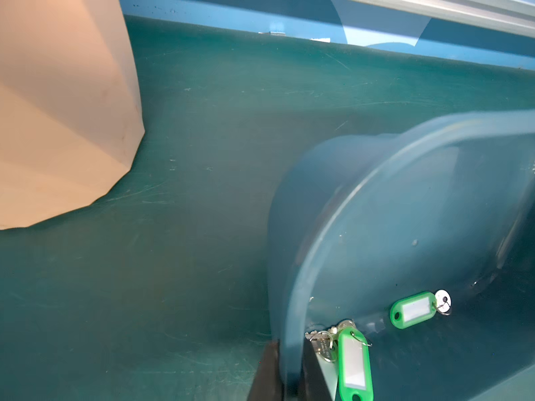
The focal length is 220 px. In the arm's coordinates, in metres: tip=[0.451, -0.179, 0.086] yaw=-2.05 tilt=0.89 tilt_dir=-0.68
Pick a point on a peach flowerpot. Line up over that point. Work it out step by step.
Peach flowerpot: pixel (41, 103)
Spot straight below the gripper: (265, 326)
Error right in the image ≈ -0.112 m
Error up in the image ≈ 0.088 m
Image right, in the arm's axes = (cos(yaw), sin(yaw)) = (cos(-2.05), sin(-2.05)) = (-0.461, -0.887)
Image up, in the arm's axes = (-sin(yaw), cos(yaw)) = (0.887, -0.461)
Move = error right × image right + error up × image up = -0.112 × (-0.461, -0.887) + 0.088 × (0.887, -0.461) = (0.130, 0.059) m
New position = tip + move = (0.451, -0.179) + (0.130, 0.059) = (0.581, -0.120) m
Distance to move = √(0.130² + 0.059²) = 0.143 m
Lined up to begin with (within 0.02 m)? 0.143 ≥ 0.02, so no
